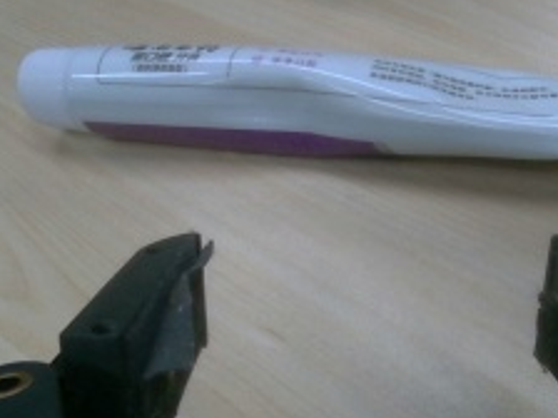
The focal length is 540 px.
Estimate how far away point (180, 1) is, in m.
0.24
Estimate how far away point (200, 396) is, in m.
0.14
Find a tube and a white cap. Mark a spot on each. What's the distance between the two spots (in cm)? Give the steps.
Tube: pixel (277, 100), depth: about 16.3 cm
White cap: pixel (43, 68), depth: about 17.8 cm
Difference across the image: about 8.0 cm
Depth difference = 17.8 - 16.3 = 1.5 cm
Straight-line distance = sqrt(difference across the image^2 + depth difference^2) = sqrt(8.0^2 + 1.5^2) = 8.1 cm
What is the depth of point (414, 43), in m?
0.20
